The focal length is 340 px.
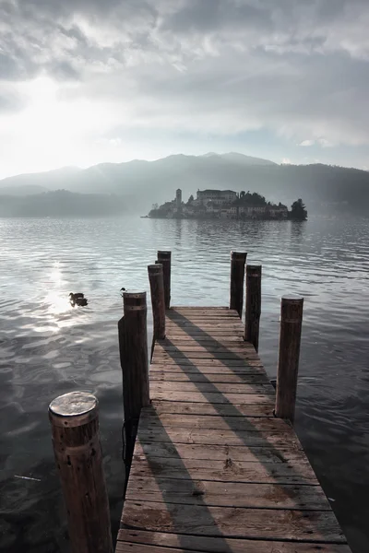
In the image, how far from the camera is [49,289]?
66.1ft

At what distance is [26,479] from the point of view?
230 inches

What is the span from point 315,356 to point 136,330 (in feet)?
26.1

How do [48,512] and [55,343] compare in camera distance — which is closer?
[48,512]

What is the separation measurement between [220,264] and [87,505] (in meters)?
29.8

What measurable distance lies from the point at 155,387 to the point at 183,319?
3.93 m

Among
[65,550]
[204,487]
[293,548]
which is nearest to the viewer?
[293,548]

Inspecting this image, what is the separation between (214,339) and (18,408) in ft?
15.6

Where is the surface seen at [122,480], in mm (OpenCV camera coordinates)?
(-1072, 3519, 5930)

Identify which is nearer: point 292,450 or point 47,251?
point 292,450

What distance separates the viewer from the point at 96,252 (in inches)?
1586

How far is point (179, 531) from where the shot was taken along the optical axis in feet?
10.7

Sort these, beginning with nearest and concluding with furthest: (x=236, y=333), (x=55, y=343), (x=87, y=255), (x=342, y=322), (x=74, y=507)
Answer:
(x=74, y=507) < (x=236, y=333) < (x=55, y=343) < (x=342, y=322) < (x=87, y=255)

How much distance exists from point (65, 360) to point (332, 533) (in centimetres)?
873

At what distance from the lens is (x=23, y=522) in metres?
5.05

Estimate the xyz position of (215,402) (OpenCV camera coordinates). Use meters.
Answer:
(0.50, 2.03, 5.55)

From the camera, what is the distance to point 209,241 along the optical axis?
194ft

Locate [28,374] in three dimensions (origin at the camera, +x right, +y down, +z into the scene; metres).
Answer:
(-4.31, 2.71, 9.48)

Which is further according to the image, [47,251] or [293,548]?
[47,251]

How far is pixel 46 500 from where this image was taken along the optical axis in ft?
17.9

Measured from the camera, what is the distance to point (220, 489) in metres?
3.76

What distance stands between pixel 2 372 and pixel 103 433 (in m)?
4.18

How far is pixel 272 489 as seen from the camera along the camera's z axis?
3.76m
